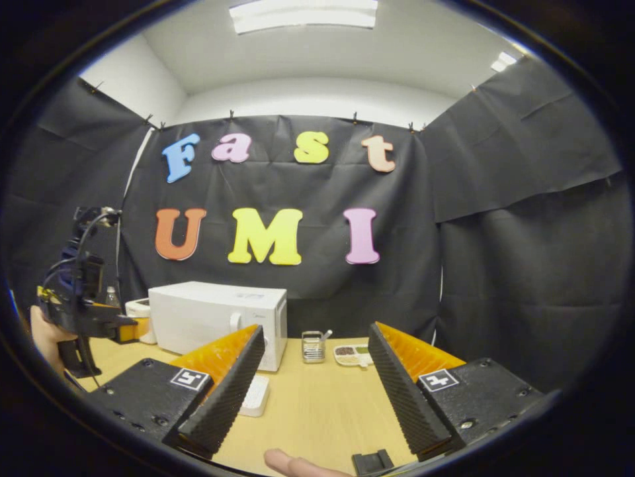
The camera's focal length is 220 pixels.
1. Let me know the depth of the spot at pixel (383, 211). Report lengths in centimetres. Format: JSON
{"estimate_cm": 100.5}
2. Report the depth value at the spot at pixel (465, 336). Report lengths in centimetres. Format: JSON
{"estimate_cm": 68.0}
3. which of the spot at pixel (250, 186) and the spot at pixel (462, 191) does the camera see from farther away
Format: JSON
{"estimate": "spot at pixel (250, 186)"}
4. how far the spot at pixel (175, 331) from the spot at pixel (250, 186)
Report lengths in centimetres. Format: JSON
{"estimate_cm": 83.9}
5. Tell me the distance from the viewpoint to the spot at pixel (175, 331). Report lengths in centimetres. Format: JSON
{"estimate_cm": 46.9}
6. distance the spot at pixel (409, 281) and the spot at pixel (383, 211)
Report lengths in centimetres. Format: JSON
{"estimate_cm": 41.6}
